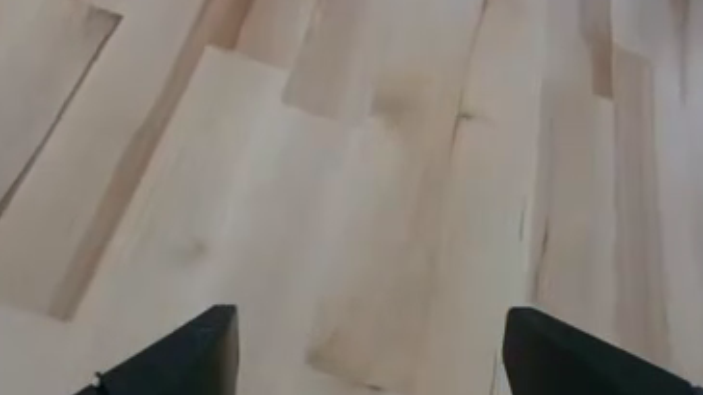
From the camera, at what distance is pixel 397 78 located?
33.3 cm

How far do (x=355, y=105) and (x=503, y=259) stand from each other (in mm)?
104

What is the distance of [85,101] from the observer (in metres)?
0.28

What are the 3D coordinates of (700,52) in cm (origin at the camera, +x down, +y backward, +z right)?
(-9.2, -41.3, 22.2)

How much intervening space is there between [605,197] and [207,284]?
20.8 cm

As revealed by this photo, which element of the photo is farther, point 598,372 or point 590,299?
point 590,299

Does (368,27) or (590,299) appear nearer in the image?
(590,299)

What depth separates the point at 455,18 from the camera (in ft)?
1.21

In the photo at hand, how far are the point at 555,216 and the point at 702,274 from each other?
0.08 m

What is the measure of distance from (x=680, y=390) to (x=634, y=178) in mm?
289

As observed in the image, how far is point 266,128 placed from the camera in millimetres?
294

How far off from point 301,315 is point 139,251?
0.07 metres

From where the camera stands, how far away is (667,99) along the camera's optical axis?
381 mm

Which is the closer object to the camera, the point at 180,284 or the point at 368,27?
the point at 180,284

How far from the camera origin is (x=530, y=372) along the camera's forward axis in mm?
96

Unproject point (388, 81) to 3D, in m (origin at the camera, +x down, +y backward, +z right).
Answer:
(-0.060, -0.330, 0.018)

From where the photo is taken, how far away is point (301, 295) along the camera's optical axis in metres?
0.26

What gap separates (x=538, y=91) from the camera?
1.167 feet

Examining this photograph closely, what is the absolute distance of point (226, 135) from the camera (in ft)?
0.94

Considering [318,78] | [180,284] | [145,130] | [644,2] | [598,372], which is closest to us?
[598,372]

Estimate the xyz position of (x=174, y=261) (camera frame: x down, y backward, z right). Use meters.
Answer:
(0.026, -0.248, -0.072)

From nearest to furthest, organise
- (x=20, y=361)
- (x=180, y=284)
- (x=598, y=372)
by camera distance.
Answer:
(x=598, y=372)
(x=20, y=361)
(x=180, y=284)

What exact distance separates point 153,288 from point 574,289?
18.8cm
